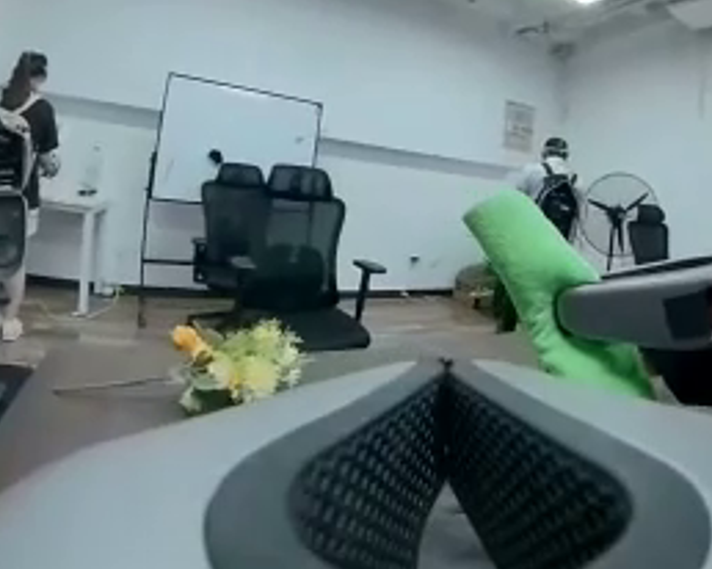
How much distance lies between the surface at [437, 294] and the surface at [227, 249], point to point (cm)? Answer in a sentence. A straight line from the surface at [437, 294] to the surface at [227, 249] would be 226.0 cm long.
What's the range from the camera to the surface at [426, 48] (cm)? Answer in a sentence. From where the picture was taken, the surface at [426, 48] is about 351.0 cm away.
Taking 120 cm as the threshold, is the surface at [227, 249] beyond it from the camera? Yes.
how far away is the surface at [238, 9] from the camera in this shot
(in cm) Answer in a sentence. Looking through the camera, the surface at [238, 9] is about 289.3 cm away.
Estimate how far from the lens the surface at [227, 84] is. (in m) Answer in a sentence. The camera is separated from the surface at [227, 84] by 2.811 m.
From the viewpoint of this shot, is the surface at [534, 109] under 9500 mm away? Yes.
